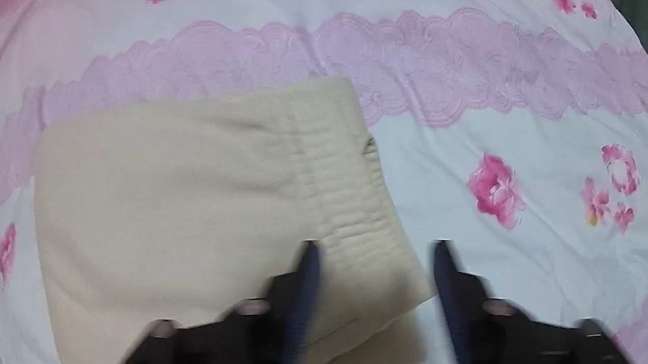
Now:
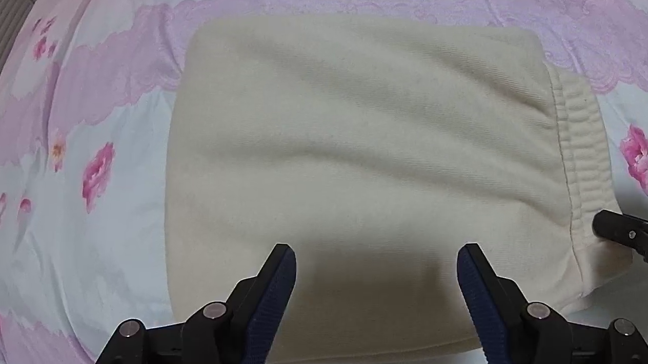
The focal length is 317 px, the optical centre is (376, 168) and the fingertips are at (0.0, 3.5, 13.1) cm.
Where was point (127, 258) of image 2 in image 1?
[36, 325]
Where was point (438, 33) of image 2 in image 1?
[205, 111]
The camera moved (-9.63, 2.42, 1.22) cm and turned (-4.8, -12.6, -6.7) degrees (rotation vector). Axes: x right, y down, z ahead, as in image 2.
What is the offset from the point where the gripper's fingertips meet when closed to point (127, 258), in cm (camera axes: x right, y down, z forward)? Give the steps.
Same point in image 1: (36, 325)
Lens distortion: too large to triangulate
Depth ≈ 20.2 cm
Right of the camera ≈ -21.6 cm
Down from the camera ≈ 7.8 cm
Offset = (right, down, depth) - fingertips = (-21.6, 7.8, 20.2) - (0.0, 3.5, 13.1) = (-21.6, 4.3, 7.1) cm
Between the fingers? no
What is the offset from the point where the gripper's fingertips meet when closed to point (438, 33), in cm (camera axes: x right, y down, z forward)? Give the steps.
Same point in image 1: (205, 111)
Lens distortion: too large to triangulate
Depth ≈ 18.8 cm
Right of the camera ≈ 4.0 cm
Down from the camera ≈ -8.7 cm
Offset = (right, down, depth) - fingertips = (4.0, -8.7, 18.8) - (0.0, 3.5, 13.1) = (4.0, -12.2, 5.7) cm
Between the fingers? no
